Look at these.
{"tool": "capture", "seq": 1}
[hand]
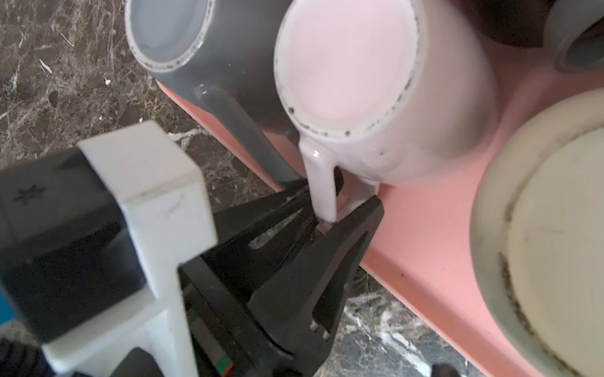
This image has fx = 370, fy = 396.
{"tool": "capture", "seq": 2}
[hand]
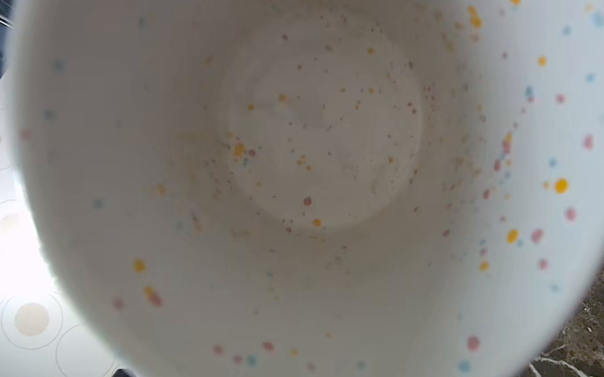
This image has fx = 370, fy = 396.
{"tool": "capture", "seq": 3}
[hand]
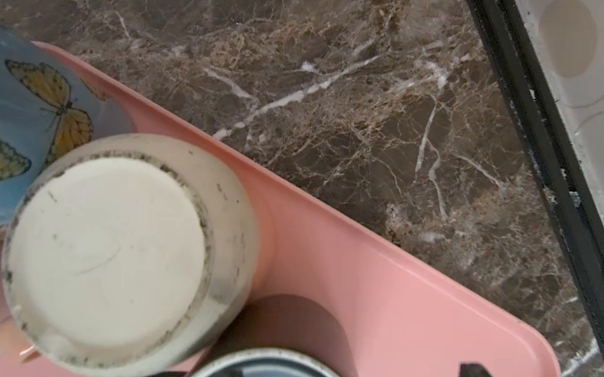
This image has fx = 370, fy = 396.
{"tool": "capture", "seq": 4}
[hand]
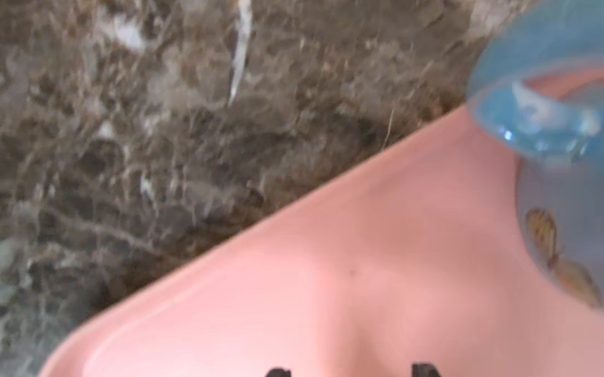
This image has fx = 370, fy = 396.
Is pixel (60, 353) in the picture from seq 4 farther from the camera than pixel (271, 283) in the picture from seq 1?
No.
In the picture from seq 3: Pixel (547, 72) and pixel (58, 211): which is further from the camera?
Pixel (547, 72).
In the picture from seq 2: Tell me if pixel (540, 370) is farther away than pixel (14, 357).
No.
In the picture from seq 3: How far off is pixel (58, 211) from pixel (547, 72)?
About 13.2 inches.
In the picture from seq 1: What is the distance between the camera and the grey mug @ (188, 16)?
About 5.7 inches.
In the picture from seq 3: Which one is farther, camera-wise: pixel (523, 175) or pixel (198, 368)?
Pixel (523, 175).
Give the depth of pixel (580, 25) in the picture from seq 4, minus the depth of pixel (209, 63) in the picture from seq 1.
-3.6 inches.
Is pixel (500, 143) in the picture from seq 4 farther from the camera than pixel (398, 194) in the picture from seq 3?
No.
